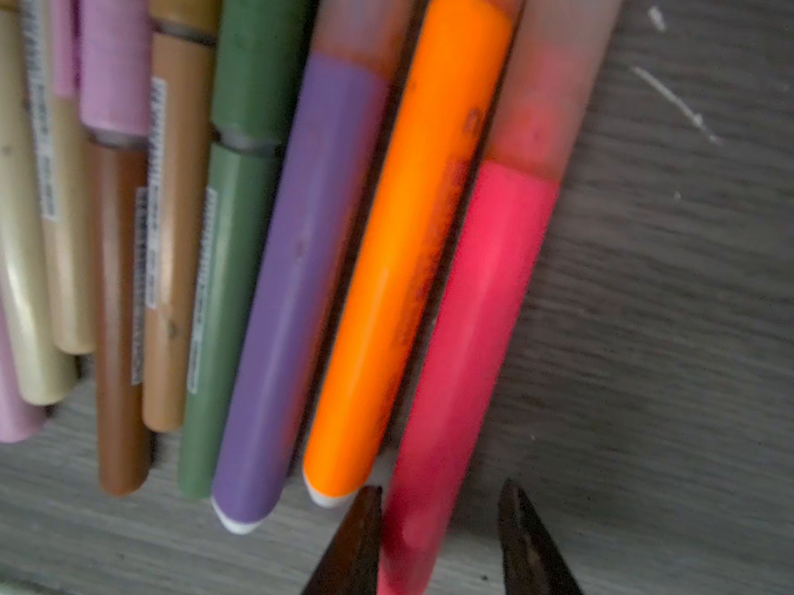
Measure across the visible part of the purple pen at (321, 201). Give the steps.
Physical size ≈ 1.4 cm
Endpoints: (279, 191), (357, 210)
Apparent size = √((357 - 279)² + (210 - 191)²) = 80 px
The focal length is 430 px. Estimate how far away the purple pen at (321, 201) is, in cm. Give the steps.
Depth = focal length · physical size / apparent size = 430 · 1.4 / 80 = 7.5 cm
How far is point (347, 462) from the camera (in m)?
0.090
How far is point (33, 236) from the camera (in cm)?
9.0
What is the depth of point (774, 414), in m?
0.091
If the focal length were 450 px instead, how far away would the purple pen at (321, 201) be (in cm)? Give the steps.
Depth = focal length · physical size / apparent size = 450 · 1.4 / 80 = 7.9 cm
